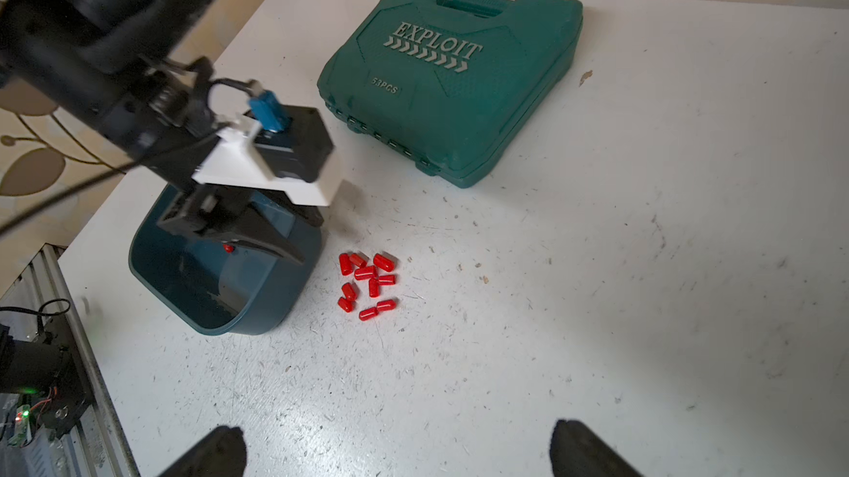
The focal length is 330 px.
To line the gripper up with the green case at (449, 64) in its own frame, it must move 106 mm up.
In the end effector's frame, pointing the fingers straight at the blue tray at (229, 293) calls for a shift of 202 mm left and 127 mm down.
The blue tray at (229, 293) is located 369 mm from the end effector's fingertips.
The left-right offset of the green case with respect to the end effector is 56 mm right.
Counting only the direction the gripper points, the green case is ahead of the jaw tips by 312 mm.
